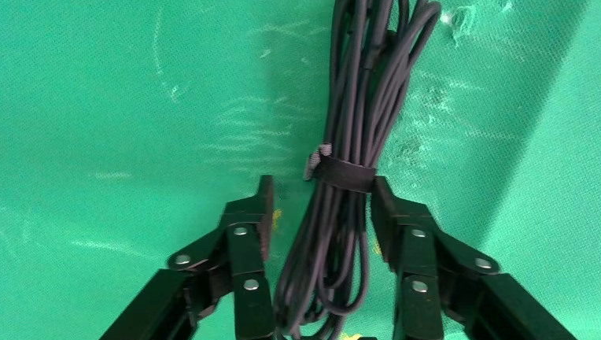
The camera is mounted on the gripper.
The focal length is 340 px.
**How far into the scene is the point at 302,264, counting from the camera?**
16.5 cm.

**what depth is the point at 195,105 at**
17.3 cm.

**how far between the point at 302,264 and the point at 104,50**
14.3 cm.

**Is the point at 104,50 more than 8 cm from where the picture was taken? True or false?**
True.

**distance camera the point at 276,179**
18.0 cm.

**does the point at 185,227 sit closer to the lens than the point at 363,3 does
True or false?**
False.

